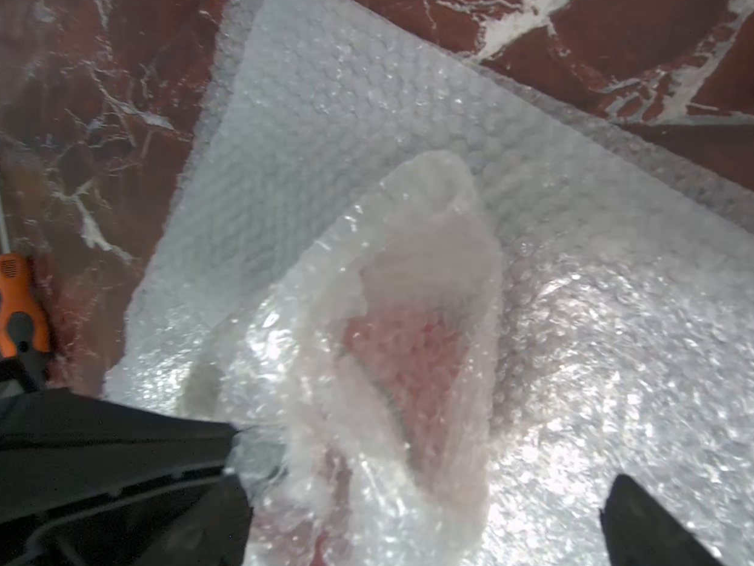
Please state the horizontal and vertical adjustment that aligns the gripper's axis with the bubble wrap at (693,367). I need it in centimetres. right: 11.4 centimeters, down: 2.6 centimeters
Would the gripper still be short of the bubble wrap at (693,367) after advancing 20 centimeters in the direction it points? no
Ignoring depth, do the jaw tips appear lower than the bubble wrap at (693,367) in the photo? yes
